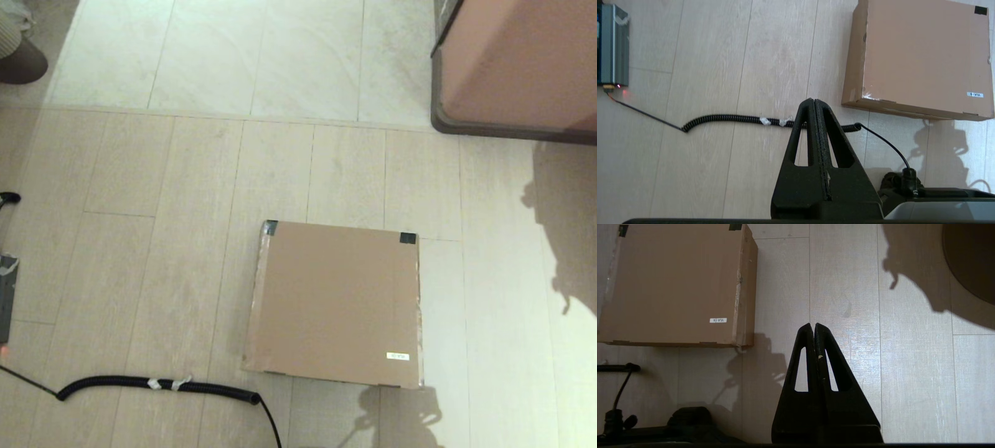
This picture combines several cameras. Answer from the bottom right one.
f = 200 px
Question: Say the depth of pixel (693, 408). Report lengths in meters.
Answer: Maybe 0.561m.

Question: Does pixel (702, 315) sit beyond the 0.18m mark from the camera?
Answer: Yep

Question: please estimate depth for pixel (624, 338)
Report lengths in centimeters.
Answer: That's 44.0cm.

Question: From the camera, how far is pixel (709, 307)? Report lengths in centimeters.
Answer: The camera is 44.2cm from pixel (709, 307).

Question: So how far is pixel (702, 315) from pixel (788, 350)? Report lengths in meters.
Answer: Best guess: 0.257m.

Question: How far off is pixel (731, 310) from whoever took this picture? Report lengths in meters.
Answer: Around 0.440m.

